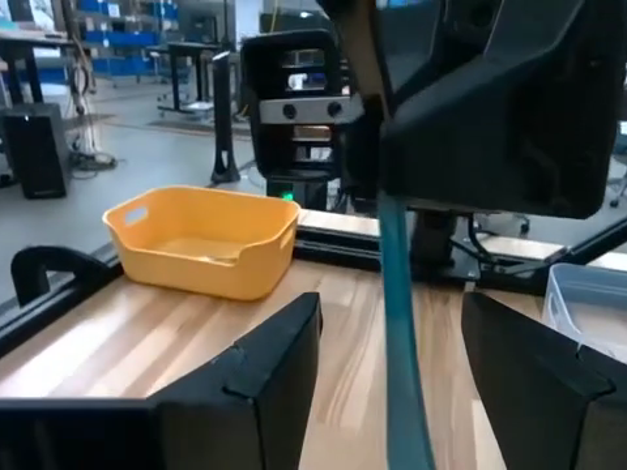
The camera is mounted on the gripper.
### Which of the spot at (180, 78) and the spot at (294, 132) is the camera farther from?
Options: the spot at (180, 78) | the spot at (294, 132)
the spot at (180, 78)

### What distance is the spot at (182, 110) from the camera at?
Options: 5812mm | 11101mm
5812mm

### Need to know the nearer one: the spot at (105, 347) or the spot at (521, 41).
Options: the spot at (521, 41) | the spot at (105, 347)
the spot at (521, 41)

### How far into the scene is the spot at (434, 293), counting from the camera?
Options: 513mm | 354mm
513mm

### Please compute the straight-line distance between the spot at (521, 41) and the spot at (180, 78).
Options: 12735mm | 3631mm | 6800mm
6800mm

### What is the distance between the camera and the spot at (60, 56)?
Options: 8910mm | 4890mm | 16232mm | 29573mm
4890mm

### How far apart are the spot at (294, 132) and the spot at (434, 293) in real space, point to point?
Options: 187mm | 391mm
391mm

